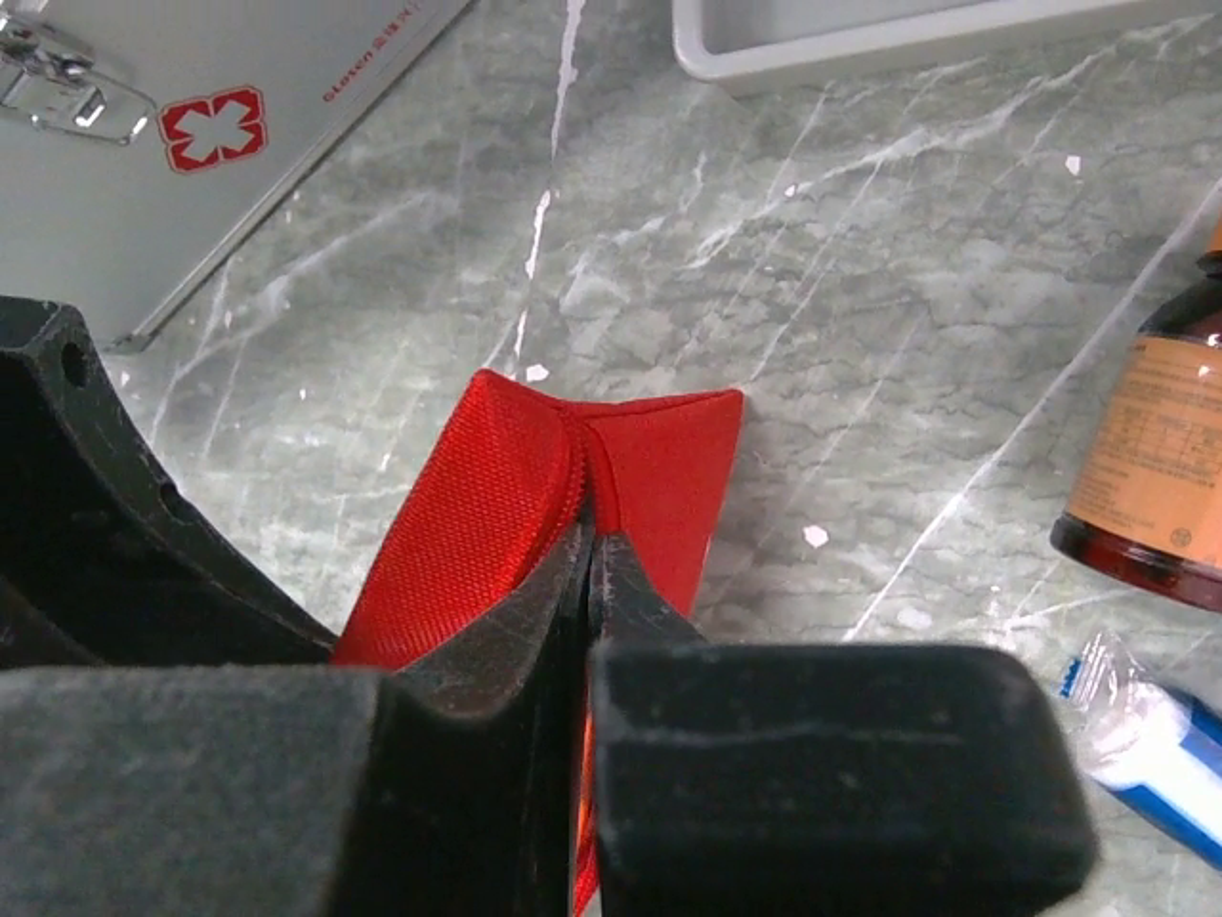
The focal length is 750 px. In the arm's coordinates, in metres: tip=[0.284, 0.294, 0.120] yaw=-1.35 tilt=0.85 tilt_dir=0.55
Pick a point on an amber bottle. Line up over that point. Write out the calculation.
Amber bottle: pixel (1142, 514)
Going straight down, the gripper lands at: (730, 476)
Offset right in the image: about 0.109 m
Offset up in the image: about -0.001 m
Image right, in the arm's axes = (cos(yaw), sin(yaw)) = (cos(-1.35), sin(-1.35)) = (0.219, -0.976)
Image up, in the arm's axes = (-sin(yaw), cos(yaw)) = (0.976, 0.219)
Move = offset right * image right + offset up * image up = 0.109 * (0.219, -0.976) + (-0.001) * (0.976, 0.219) = (0.023, -0.107) m
Target = tip + move = (0.284, 0.294) + (0.023, -0.107) = (0.307, 0.187) m
Distance to move = sqrt(0.023^2 + (-0.107)^2) = 0.109 m
Lined up before moving (within 0.02 m)? 0.109 >= 0.02, so no
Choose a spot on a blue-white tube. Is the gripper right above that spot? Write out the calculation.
Blue-white tube: pixel (1148, 736)
Going straight down, the gripper lands at: (730, 476)
Offset right in the image: about 0.117 m
Offset up in the image: about -0.061 m
Image right, in the arm's axes = (cos(yaw), sin(yaw)) = (cos(-1.35), sin(-1.35)) = (0.219, -0.976)
Image up, in the arm's axes = (-sin(yaw), cos(yaw)) = (0.976, 0.219)
Move = offset right * image right + offset up * image up = 0.117 * (0.219, -0.976) + (-0.061) * (0.976, 0.219) = (-0.034, -0.128) m
Target = tip + move = (0.284, 0.294) + (-0.034, -0.128) = (0.250, 0.166) m
Distance to move = sqrt((-0.034)^2 + (-0.128)^2) = 0.132 m
Lined up (within 0.02 m)? 0.132 >= 0.02, so no
